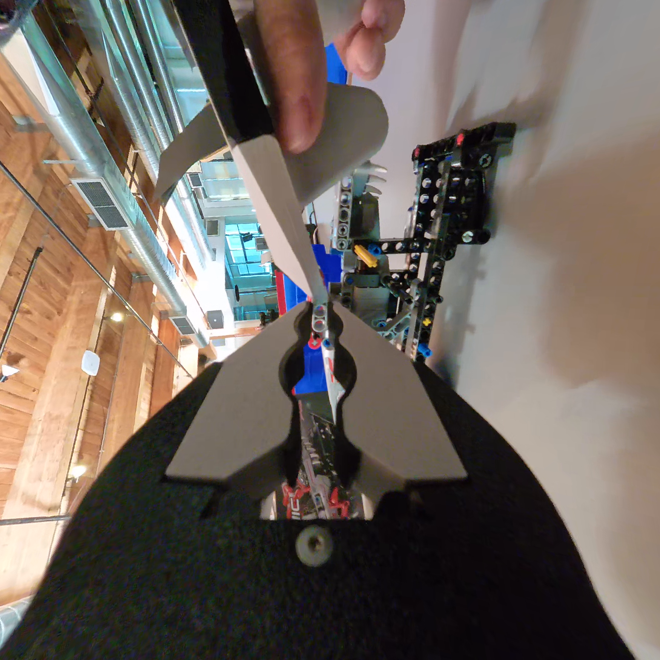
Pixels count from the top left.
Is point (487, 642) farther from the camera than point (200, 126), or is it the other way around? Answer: Point (200, 126)
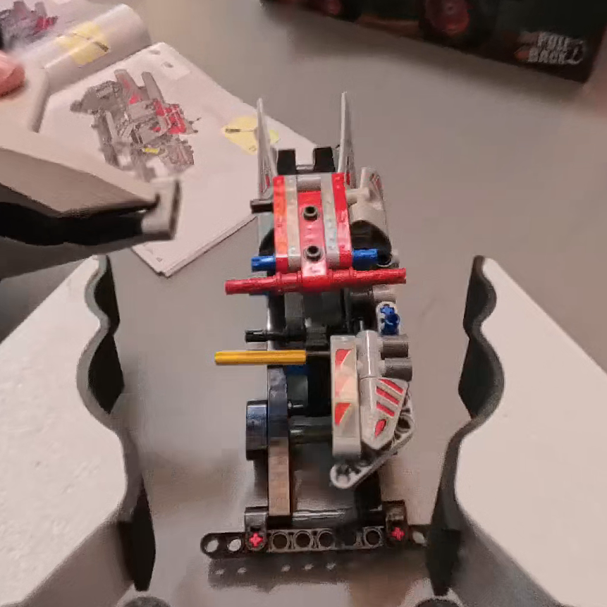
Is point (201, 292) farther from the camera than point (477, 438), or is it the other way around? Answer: Point (201, 292)
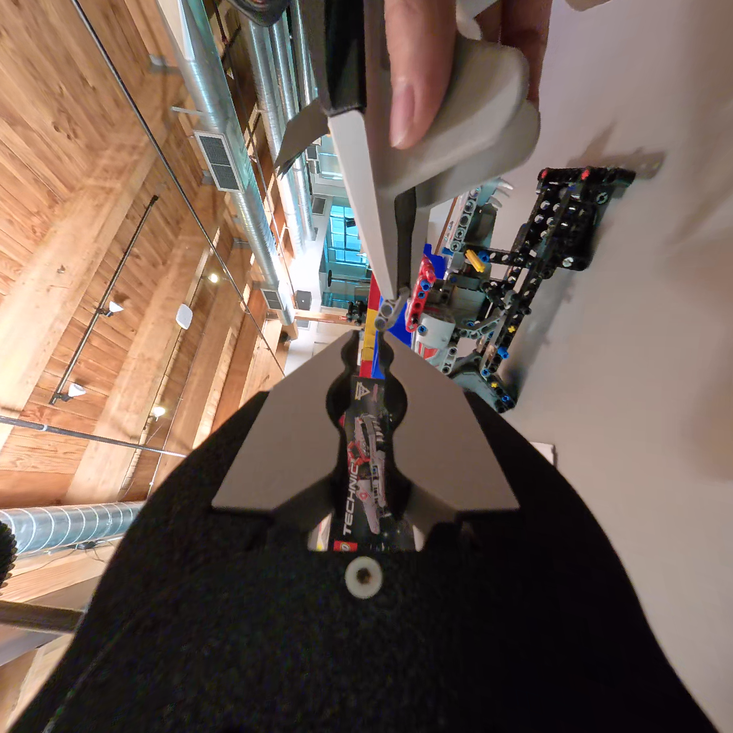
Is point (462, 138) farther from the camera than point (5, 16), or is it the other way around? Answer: Point (5, 16)
